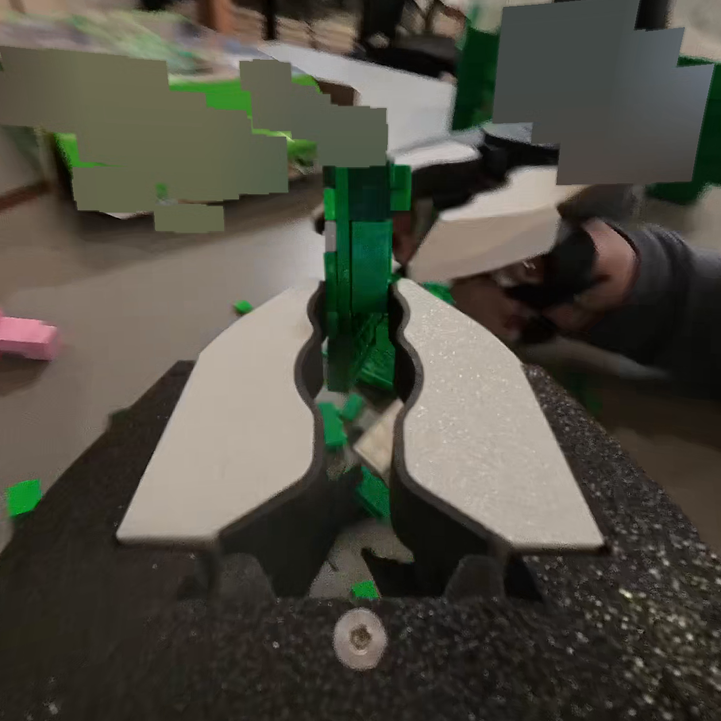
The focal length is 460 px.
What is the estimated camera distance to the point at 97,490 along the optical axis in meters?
0.071

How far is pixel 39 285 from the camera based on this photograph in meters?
0.271

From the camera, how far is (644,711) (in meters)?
0.049

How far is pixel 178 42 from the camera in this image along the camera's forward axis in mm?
405

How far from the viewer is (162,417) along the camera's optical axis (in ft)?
0.270

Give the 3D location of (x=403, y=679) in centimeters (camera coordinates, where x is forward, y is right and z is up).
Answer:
(5.0, 0.4, -3.1)

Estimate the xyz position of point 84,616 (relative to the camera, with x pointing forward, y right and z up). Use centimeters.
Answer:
(5.8, -3.3, -2.9)

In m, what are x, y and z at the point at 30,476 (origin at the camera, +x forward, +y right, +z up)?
(0.194, -0.136, -0.045)

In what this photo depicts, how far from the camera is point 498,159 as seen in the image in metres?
0.205

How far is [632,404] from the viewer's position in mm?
267

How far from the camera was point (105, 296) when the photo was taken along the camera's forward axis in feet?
0.890

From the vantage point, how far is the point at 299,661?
0.051m
